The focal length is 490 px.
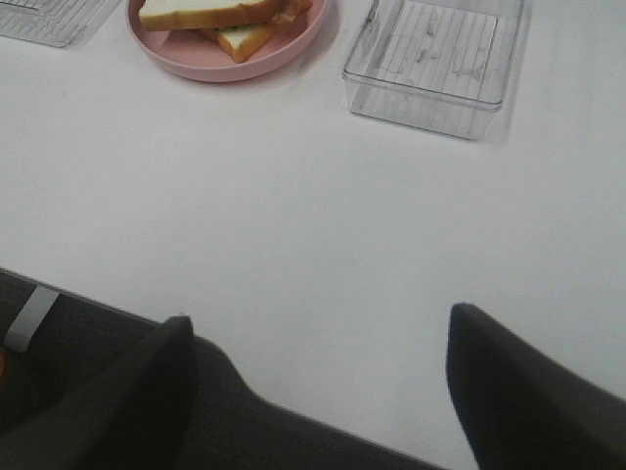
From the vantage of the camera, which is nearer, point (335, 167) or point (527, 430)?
point (527, 430)

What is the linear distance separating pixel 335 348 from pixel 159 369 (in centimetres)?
25.4

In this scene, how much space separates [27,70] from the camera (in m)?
0.492

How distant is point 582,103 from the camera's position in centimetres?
44.5

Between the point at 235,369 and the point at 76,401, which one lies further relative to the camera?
the point at 235,369

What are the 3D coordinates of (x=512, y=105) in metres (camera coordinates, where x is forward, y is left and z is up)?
(0.447, -0.180, 0.101)

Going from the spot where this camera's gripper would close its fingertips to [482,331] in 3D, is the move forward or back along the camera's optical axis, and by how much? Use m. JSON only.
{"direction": "back", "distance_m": 0.019}

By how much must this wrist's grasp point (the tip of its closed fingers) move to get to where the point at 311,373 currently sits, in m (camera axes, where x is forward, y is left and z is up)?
(0.209, 0.002, -0.074)

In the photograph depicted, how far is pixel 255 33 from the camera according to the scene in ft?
1.559

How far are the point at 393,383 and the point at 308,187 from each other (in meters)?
0.168

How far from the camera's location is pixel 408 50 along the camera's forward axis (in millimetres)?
487

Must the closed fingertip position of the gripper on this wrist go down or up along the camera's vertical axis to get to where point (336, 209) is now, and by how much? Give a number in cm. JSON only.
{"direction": "up", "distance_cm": 3.8}

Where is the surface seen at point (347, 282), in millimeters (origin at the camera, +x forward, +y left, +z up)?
(362, -25, -48)

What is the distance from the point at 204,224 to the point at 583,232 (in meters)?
0.294

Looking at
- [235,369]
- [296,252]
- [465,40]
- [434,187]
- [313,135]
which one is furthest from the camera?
[465,40]

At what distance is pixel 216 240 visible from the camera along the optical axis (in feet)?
1.260

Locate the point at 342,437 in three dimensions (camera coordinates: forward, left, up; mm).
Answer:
(312, -18, -139)

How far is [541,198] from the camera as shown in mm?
394

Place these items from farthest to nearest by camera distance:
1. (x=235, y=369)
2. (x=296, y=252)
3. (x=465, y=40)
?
(x=465, y=40) → (x=296, y=252) → (x=235, y=369)

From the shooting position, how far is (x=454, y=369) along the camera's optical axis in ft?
0.379

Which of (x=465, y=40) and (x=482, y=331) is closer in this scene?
(x=482, y=331)

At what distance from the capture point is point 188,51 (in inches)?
19.24

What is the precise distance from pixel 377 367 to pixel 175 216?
0.644 ft

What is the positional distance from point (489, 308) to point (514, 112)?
0.193 m

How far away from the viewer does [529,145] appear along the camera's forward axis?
42.2 centimetres

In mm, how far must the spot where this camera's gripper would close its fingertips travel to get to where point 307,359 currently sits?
224

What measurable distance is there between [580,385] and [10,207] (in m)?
0.440
